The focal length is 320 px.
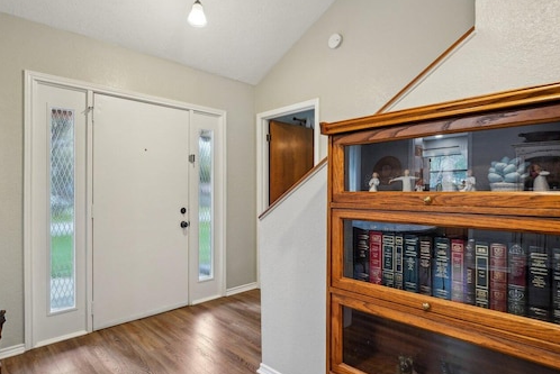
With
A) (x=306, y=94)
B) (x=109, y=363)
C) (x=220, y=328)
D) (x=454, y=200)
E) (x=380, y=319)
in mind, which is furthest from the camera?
(x=306, y=94)

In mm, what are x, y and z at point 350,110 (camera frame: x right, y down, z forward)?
(647, -712, 3059)

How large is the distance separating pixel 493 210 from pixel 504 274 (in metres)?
0.24

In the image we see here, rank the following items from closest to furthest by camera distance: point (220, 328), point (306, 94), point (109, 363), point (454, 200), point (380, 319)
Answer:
point (454, 200)
point (380, 319)
point (109, 363)
point (220, 328)
point (306, 94)

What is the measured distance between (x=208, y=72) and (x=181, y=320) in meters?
2.57

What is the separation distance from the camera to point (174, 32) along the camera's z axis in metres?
2.98

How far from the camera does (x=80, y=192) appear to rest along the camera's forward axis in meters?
2.62

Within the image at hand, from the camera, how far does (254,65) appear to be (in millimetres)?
3650

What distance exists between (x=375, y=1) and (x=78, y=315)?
3688 mm

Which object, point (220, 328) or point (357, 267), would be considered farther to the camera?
point (220, 328)

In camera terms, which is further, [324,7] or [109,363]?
[324,7]

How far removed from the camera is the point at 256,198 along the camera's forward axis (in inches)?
155

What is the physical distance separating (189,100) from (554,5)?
290 cm

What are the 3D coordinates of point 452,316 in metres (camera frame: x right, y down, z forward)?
(0.57, 0.43, 1.11)

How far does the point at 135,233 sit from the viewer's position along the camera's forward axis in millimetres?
2972

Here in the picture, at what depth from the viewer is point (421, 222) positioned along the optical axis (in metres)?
1.18

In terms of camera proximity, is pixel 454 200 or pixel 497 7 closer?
pixel 454 200

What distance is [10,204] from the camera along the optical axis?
2.32 meters

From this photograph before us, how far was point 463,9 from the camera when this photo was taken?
243cm

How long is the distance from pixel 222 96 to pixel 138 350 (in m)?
2.63

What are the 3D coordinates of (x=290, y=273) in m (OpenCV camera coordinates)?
(0.06, 0.52, 1.95)

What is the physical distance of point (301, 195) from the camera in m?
1.88

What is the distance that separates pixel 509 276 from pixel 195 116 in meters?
3.04
